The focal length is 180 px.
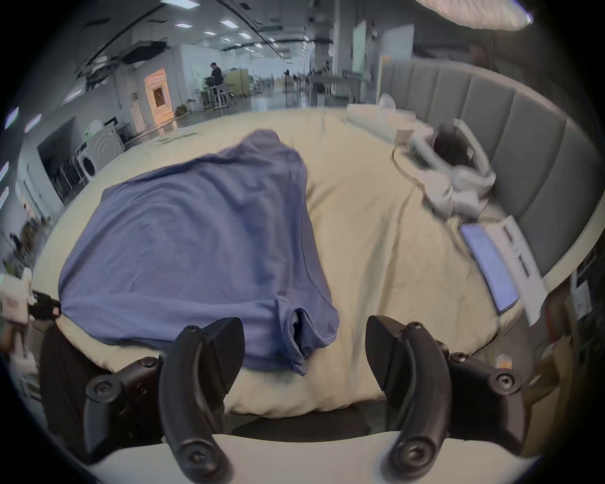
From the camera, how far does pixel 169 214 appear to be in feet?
0.818

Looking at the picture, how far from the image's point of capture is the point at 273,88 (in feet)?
15.236

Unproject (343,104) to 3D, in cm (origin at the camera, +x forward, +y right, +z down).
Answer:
(344.4, 98.7, -333.5)

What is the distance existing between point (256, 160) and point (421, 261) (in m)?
0.338

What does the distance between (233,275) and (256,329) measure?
65mm

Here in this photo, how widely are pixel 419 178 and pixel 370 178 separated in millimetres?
126

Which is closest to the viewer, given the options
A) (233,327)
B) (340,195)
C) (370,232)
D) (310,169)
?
(233,327)

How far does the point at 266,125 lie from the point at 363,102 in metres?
4.254

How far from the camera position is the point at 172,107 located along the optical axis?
411.2cm

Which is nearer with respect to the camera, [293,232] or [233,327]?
[233,327]

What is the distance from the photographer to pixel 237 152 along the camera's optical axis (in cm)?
34.8

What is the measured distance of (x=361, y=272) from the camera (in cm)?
18.5

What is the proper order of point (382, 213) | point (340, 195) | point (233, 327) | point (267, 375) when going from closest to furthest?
point (233, 327), point (267, 375), point (382, 213), point (340, 195)

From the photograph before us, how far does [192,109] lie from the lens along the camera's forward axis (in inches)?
166.05

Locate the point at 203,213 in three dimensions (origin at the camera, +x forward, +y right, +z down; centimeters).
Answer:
(24.2, -14.9, -4.3)

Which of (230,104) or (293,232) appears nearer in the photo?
(293,232)

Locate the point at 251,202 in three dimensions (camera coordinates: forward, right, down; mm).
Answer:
(243, -71, -56)

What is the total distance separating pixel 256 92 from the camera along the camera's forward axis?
469.8cm

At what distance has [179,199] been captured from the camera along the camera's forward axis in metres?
0.271

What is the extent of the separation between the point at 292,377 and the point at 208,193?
293mm

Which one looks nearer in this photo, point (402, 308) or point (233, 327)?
point (233, 327)

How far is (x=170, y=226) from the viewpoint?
0.233 metres

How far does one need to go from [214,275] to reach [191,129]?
85.3 centimetres
